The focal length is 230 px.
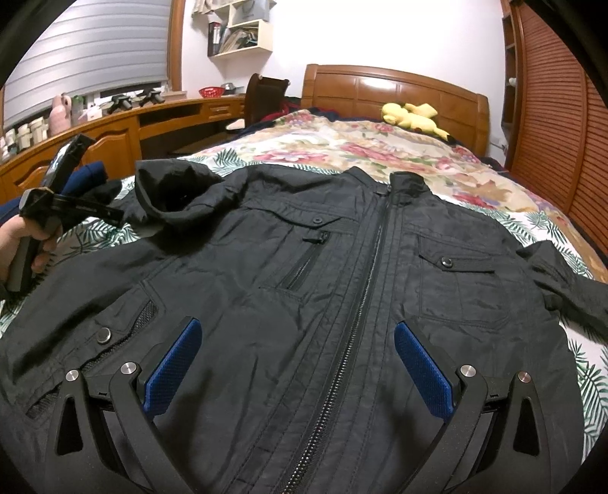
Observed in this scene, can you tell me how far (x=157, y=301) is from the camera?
0.16 m

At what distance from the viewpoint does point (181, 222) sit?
0.793 feet

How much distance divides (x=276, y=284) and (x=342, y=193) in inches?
8.45

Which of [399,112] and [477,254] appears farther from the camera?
[399,112]

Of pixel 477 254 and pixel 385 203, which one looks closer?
pixel 477 254

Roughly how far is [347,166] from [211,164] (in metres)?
0.36

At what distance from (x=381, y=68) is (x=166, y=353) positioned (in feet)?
6.60

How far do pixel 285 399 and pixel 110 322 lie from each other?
0.14 meters

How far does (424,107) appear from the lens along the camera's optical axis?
48.65 inches

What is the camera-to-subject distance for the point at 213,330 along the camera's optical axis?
0.498 feet

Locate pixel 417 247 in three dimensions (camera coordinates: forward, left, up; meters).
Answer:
(0.263, -0.147, 0.006)

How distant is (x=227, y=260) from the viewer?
0.22 meters

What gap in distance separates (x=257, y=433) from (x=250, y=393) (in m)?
0.03

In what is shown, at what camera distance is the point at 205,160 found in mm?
525

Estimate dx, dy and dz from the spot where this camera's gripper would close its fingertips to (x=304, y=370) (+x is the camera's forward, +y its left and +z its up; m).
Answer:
(0.005, -0.003, -0.038)

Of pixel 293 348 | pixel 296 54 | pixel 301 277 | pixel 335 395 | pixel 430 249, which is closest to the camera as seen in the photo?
pixel 335 395

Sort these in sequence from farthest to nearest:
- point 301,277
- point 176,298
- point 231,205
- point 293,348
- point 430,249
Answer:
point 231,205 > point 430,249 > point 301,277 > point 176,298 > point 293,348

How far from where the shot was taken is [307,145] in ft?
2.75

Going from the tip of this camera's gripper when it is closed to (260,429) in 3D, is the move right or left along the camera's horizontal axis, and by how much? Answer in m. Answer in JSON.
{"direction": "left", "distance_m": 0.021}

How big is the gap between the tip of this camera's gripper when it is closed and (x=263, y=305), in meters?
0.06

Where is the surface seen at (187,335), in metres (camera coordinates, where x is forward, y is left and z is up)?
(0.094, 0.051, -0.038)

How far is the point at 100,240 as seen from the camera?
10.19 inches

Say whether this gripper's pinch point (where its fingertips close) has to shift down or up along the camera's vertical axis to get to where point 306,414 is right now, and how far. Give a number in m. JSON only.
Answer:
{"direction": "down", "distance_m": 0.054}

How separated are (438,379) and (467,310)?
0.524 ft

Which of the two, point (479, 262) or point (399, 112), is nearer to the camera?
point (479, 262)

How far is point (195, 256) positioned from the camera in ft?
0.74

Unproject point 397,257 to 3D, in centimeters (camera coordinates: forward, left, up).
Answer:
(24.8, -11.3, -0.5)
